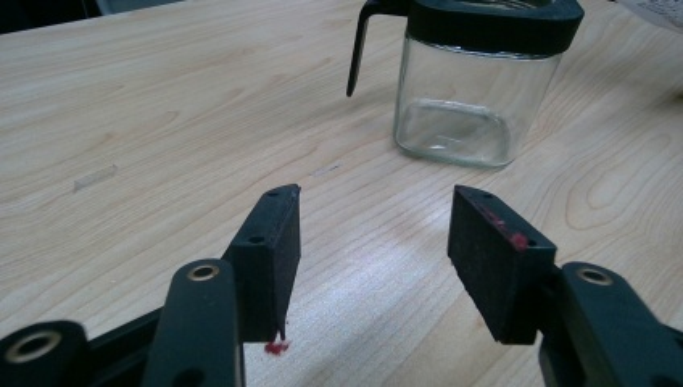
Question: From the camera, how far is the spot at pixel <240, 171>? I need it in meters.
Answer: Roughly 0.194 m

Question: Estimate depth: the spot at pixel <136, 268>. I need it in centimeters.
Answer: Roughly 14.8 cm

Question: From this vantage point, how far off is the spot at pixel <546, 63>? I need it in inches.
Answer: Roughly 6.0 in

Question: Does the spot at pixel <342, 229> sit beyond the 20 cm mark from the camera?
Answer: No

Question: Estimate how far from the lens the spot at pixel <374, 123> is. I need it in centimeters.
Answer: Roughly 23.0 cm

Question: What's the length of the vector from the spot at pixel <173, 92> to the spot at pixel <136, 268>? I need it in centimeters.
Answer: Roughly 15.4 cm

